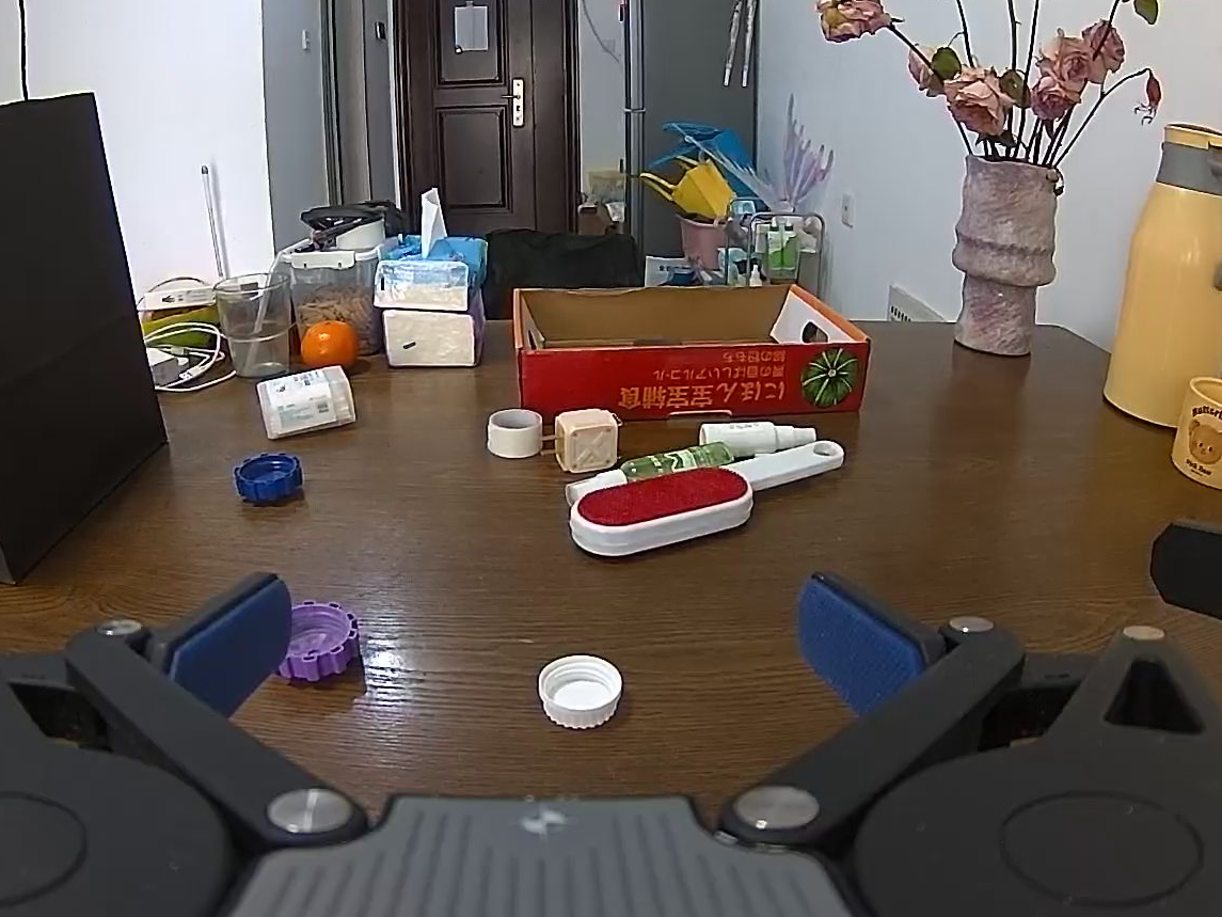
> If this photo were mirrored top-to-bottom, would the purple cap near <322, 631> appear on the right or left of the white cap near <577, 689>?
Left.
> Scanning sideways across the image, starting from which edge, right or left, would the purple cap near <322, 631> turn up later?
Right.
